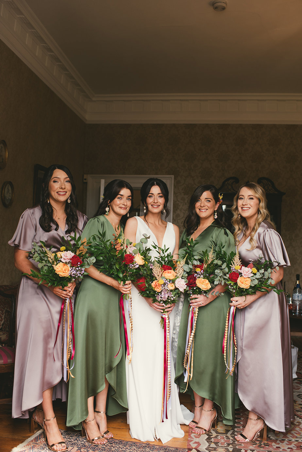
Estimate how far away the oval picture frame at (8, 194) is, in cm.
430.9
